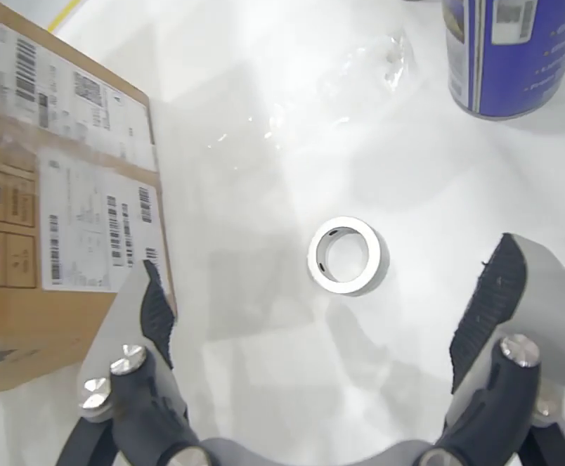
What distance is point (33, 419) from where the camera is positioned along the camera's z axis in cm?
36.4

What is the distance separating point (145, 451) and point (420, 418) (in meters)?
0.162

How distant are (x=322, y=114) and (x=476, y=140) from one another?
11.0 cm

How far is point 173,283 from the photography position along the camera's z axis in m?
0.293

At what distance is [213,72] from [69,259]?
0.199m

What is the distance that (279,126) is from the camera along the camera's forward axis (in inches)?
10.48

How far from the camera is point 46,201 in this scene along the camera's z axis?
0.750ft

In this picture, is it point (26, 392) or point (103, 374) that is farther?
point (26, 392)

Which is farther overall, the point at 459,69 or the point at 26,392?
the point at 26,392

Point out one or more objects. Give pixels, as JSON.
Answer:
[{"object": "clear plastic bag", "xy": [377, 65]}, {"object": "small metal ring", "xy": [348, 252]}]

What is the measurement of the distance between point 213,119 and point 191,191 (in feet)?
0.215

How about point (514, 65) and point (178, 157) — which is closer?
point (514, 65)

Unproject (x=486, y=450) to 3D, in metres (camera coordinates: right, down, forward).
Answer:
(0.038, 0.041, 0.055)

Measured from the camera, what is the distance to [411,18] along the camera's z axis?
225 mm

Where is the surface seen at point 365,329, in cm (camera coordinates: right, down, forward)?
(4.9, 5.9, 20.1)

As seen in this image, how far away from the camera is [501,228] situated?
17.3 cm

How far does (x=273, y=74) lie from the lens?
0.917 ft

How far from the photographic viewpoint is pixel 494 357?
0.066m
